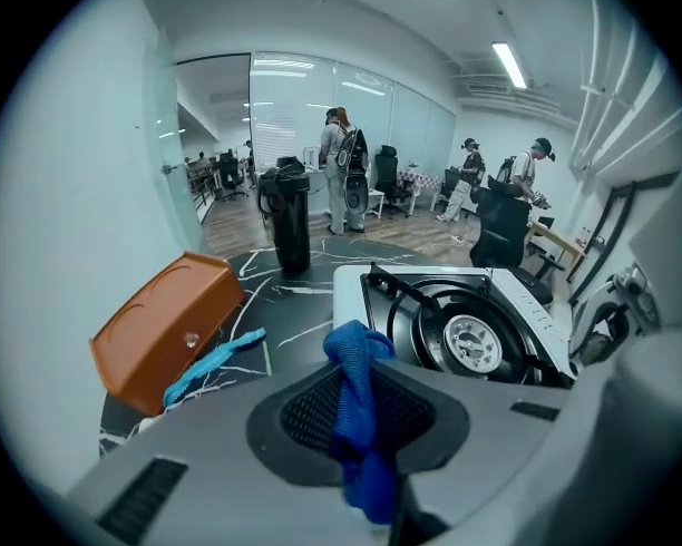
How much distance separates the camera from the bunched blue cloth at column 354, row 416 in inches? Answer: 3.5 inches
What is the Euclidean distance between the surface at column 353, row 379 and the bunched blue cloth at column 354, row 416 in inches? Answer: 1.1 inches
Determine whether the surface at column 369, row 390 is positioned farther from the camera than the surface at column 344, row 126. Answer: No
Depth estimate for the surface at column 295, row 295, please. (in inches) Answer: 11.7 inches
